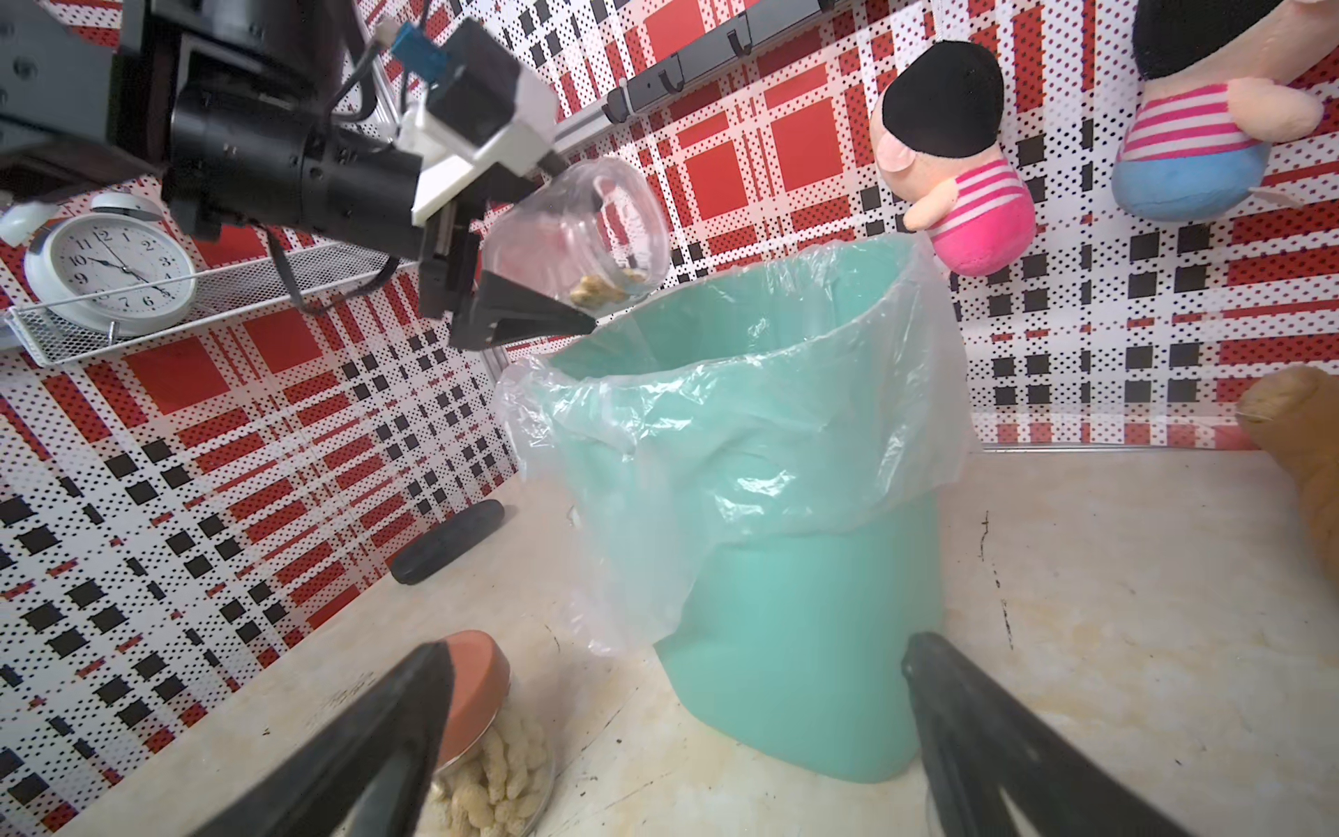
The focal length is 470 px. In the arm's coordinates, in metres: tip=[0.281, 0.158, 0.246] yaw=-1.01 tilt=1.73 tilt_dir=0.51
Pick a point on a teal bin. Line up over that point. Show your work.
Teal bin: at (750, 428)
Where the gripper would land: below the image
Gap right in the image: about 0.033 m
Gap up in the image: about 0.103 m
Image right, in the arm's axes = (cos(yaw), sin(yaw)) = (cos(-1.01), sin(-1.01)) = (0.532, -0.847)
Image up, in the arm's axes = (-sin(yaw), cos(yaw)) = (0.847, 0.532)
Move = gap right * image right + gap up * image up = 0.033 * (0.532, -0.847) + 0.103 * (0.847, 0.532) = (0.105, 0.027) m
Target = tip + move = (0.281, 0.158) + (0.105, 0.027) = (0.386, 0.185) m
Distance to move = sqrt(0.105^2 + 0.027^2) = 0.108 m
Already lined up (within 0.02 m)? 0.108 >= 0.02, so no
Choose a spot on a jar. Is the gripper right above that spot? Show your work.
Jar: at (490, 792)
Where the gripper would land: below the image
Gap right in the image: about -0.175 m
Gap up in the image: about 0.137 m
Image right, in the arm's axes = (cos(yaw), sin(yaw)) = (cos(-1.01), sin(-1.01)) = (0.532, -0.847)
Image up, in the arm's axes = (-sin(yaw), cos(yaw)) = (0.847, 0.532)
Move = gap right * image right + gap up * image up = -0.175 * (0.532, -0.847) + 0.137 * (0.847, 0.532) = (0.023, 0.221) m
Target = tip + move = (0.281, 0.158) + (0.023, 0.221) = (0.304, 0.379) m
Distance to move = sqrt(0.023^2 + 0.221^2) = 0.222 m
Lined up (within 0.02 m)? 0.222 >= 0.02, so no
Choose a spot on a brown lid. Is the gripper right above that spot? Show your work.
Brown lid: at (481, 664)
Where the gripper would land: below the image
Gap right in the image: about -0.162 m
Gap up in the image: about 0.163 m
Image right, in the arm's axes = (cos(yaw), sin(yaw)) = (cos(-1.01), sin(-1.01)) = (0.532, -0.847)
Image up, in the arm's axes = (-sin(yaw), cos(yaw)) = (0.847, 0.532)
Move = gap right * image right + gap up * image up = -0.162 * (0.532, -0.847) + 0.163 * (0.847, 0.532) = (0.052, 0.224) m
Target = tip + move = (0.281, 0.158) + (0.052, 0.224) = (0.333, 0.382) m
Distance to move = sqrt(0.052^2 + 0.224^2) = 0.230 m
Lined up (within 0.02 m)? 0.230 >= 0.02, so no
